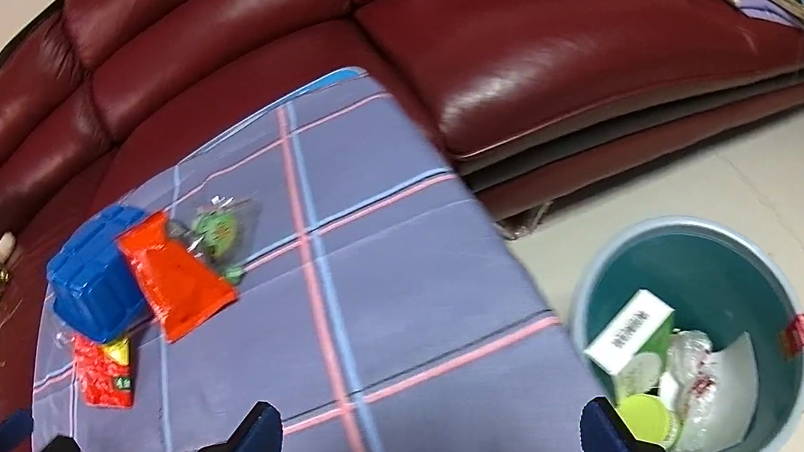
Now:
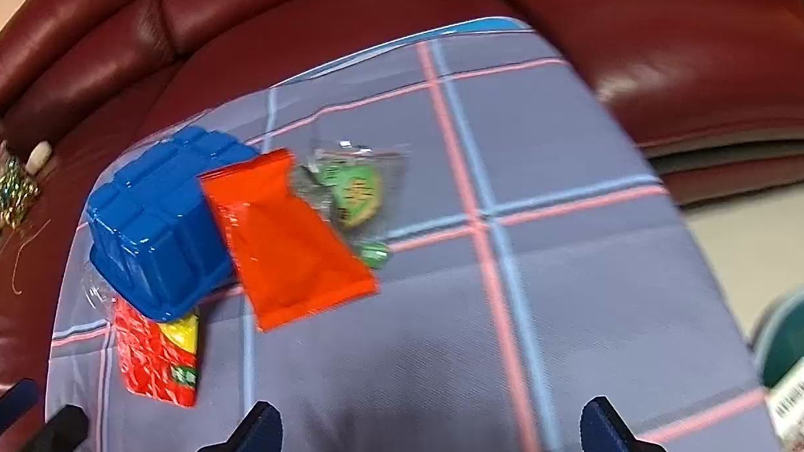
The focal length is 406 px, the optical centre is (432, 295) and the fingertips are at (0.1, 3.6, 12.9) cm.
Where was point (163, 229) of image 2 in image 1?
[96, 276]
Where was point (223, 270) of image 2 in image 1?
[142, 305]
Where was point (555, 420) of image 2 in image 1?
[355, 368]
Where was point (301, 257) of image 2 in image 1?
[184, 282]
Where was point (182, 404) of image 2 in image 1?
[124, 406]
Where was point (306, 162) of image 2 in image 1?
[184, 217]
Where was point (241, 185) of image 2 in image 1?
[140, 239]
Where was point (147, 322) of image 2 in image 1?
[94, 347]
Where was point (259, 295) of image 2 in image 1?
[164, 316]
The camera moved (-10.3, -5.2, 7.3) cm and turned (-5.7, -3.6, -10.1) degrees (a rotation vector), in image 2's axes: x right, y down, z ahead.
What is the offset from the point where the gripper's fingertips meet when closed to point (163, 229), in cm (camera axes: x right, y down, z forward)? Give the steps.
Match in image 1: (96, 276)
Lens distortion: too large to triangulate
Estimated depth ≈ 19.6 cm
Right of the camera ≈ -15.6 cm
Down from the camera ≈ -3.8 cm
From the fingertips = (right, down, depth) − fingertips = (-15.6, -3.8, 19.6) − (0.1, 3.6, 12.9) = (-15.7, -7.4, 6.7) cm
If I closed now, would that point be between the fingertips? no
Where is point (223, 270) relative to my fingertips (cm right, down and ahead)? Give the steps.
Match in image 1: (142, 305)
Lens distortion: too large to triangulate
Estimated depth ≈ 24.4 cm
Right of the camera ≈ -13.8 cm
Down from the camera ≈ -1.6 cm
From the fingertips = (right, down, depth) − fingertips = (-13.8, -1.6, 24.4) − (0.1, 3.6, 12.9) = (-13.9, -5.2, 11.5) cm
If I closed now, would that point be between the fingertips? no
